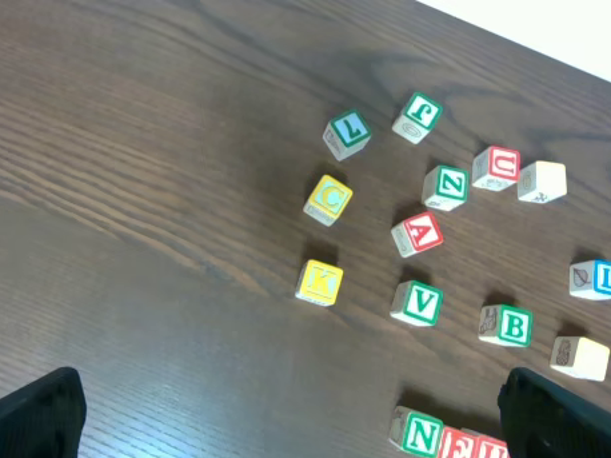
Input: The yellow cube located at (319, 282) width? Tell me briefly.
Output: Just about 1.3 in.
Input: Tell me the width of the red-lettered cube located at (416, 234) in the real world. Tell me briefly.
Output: About 1.6 in.
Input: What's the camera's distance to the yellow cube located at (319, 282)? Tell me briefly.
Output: Its depth is about 13.9 in.
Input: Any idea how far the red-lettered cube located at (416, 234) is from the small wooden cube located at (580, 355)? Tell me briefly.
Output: Straight line: 6.9 in.
